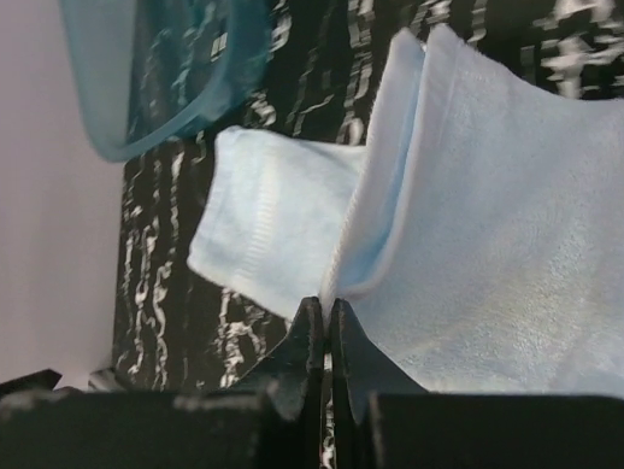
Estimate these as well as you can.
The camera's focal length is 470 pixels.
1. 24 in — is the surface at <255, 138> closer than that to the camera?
yes
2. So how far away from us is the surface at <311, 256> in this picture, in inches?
~16.1 in
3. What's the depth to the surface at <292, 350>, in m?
~0.100 m
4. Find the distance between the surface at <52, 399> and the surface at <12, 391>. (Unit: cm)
~39.5 cm
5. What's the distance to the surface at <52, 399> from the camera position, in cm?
~3.4 cm
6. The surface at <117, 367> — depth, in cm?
~65.8 cm
